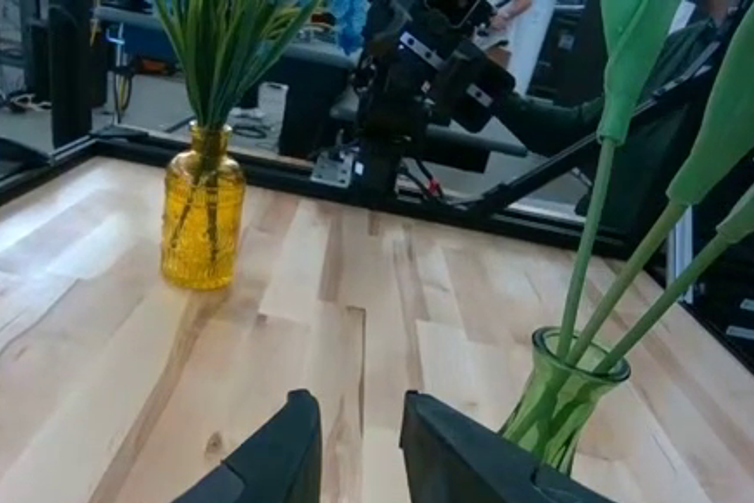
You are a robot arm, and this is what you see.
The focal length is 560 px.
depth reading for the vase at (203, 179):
17 inches.
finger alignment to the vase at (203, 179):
4 inches to the left, 0 inches up.
